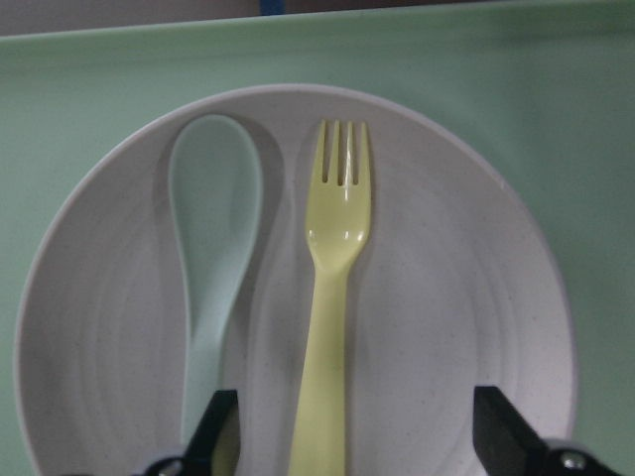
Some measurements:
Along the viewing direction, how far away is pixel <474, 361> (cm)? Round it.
Around 18 centimetres.
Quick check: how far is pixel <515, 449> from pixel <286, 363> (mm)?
About 93 millimetres.
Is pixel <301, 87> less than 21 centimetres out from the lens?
yes
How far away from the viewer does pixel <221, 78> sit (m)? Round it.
About 0.19 metres.
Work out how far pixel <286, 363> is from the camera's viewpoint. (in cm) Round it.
The camera is 18 centimetres from pixel <286, 363>.
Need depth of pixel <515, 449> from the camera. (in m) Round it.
Somewhere near 0.12 metres.
